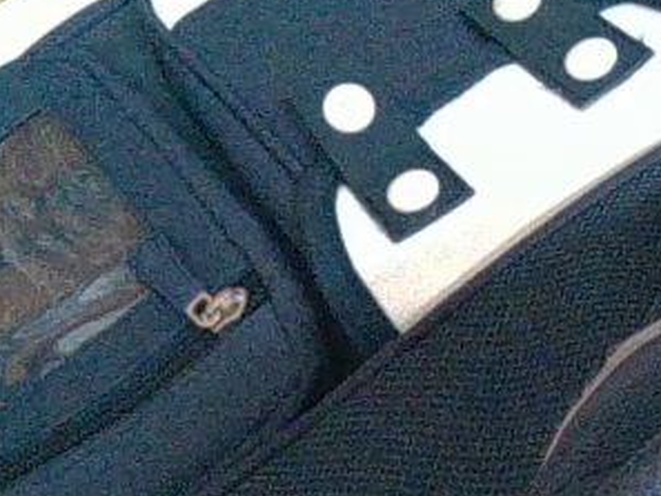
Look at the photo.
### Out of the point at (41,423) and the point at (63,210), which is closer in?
point at (41,423)

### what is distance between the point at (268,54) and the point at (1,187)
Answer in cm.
8.8

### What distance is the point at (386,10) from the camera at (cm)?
26.8

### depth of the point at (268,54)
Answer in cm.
27.4

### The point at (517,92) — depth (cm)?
23.7

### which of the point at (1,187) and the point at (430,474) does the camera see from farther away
point at (1,187)

